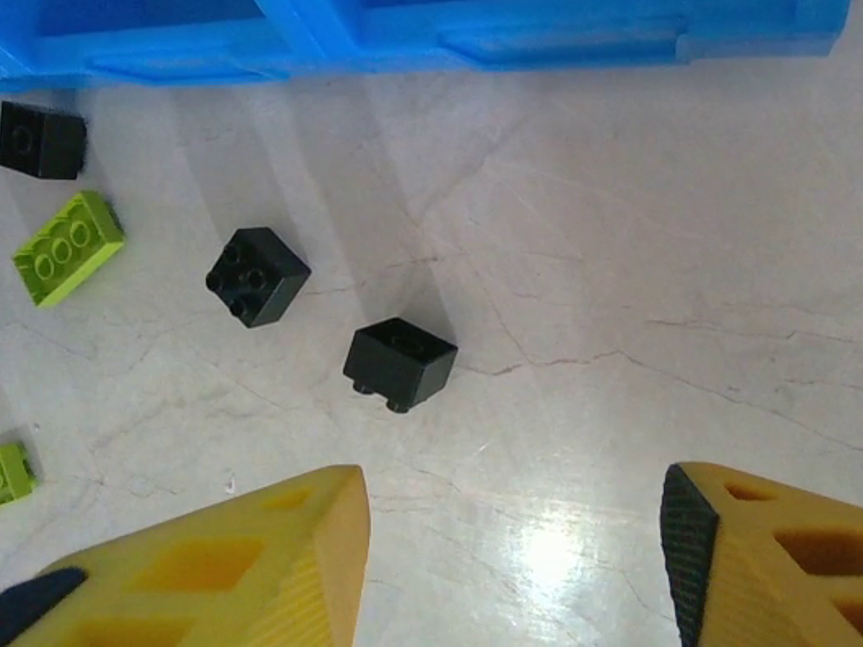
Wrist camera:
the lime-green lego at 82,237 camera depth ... 322 mm
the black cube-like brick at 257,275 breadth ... 36 mm
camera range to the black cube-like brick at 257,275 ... 271 mm
